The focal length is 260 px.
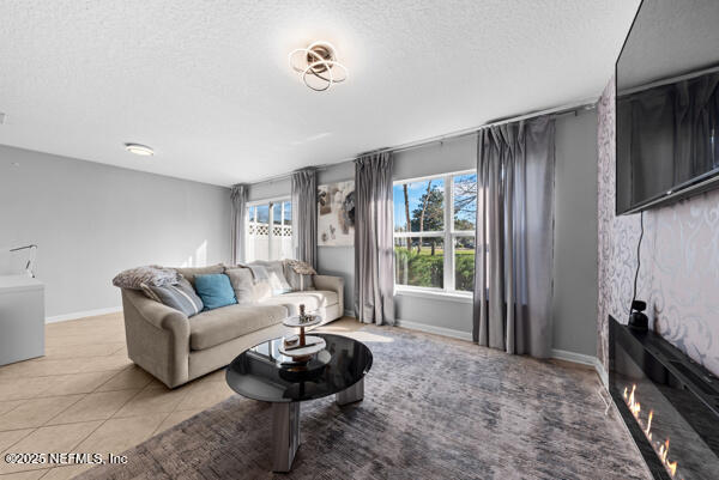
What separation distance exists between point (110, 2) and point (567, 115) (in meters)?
3.50

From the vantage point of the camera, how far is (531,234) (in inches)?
101

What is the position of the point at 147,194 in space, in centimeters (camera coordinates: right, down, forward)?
(-374, -80, 456)

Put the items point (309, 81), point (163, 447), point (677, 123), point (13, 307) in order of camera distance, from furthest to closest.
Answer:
1. point (13, 307)
2. point (309, 81)
3. point (163, 447)
4. point (677, 123)

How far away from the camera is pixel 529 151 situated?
2596mm

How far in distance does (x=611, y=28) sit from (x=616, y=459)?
2426 millimetres

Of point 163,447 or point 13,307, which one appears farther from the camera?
point 13,307

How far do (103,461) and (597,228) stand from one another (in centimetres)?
388

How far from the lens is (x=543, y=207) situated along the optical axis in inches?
99.0

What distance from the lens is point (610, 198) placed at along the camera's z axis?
2.01 m

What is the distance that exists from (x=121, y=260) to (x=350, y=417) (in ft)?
15.7

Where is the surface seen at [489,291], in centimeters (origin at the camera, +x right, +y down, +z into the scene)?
(138, 55, 274)

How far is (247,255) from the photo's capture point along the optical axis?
552 cm

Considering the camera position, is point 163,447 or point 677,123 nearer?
point 677,123

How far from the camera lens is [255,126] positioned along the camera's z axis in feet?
9.30

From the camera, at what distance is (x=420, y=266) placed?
349cm

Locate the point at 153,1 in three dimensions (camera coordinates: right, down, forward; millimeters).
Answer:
(-1084, -1258, 1362)

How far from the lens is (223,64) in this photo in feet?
6.05

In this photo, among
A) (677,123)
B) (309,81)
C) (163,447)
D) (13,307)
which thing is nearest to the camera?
(677,123)

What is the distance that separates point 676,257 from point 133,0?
2929 mm

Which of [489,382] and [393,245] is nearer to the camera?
[489,382]

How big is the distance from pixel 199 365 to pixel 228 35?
240cm

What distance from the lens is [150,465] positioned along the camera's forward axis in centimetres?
131
